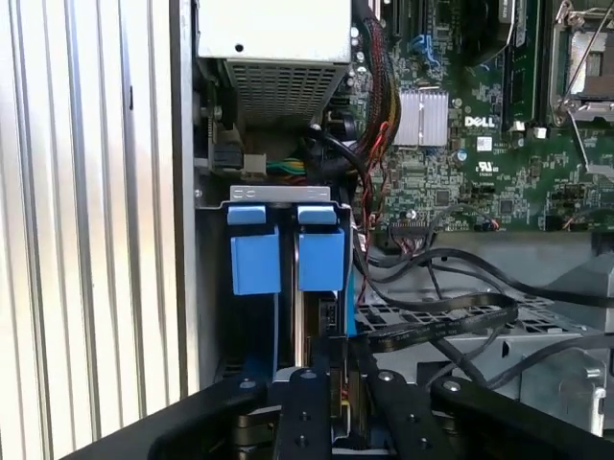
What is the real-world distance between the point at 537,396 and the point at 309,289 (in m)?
0.176

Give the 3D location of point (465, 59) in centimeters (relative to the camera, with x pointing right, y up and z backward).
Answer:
(12.0, 13.3, -28.5)

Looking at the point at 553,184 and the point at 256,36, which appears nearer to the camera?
the point at 256,36

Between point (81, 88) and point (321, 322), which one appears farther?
point (81, 88)

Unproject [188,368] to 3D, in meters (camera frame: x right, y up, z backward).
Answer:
(-0.049, -0.056, -0.159)

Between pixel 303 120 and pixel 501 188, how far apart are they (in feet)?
0.603

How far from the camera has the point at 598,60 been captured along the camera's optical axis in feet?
1.051

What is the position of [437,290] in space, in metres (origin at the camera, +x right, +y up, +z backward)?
(0.111, -0.047, -0.320)

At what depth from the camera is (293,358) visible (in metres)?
0.187

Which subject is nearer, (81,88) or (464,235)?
(81,88)

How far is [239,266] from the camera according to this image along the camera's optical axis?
0.551 ft

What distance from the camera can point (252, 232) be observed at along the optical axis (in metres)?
0.170

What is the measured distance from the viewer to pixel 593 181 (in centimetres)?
33.3

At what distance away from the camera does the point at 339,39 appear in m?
0.155

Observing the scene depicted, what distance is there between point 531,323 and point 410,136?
0.545ft

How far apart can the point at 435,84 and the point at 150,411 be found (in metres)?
0.358

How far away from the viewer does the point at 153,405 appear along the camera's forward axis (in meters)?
0.316

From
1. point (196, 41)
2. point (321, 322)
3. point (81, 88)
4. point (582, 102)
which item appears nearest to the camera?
point (196, 41)

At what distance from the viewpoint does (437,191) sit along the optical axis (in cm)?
31.6

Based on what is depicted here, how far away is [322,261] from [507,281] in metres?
0.231

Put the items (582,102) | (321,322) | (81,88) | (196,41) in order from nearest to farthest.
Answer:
1. (196,41)
2. (321,322)
3. (81,88)
4. (582,102)

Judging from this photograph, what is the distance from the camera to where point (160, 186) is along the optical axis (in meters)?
0.304

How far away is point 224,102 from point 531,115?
236 mm
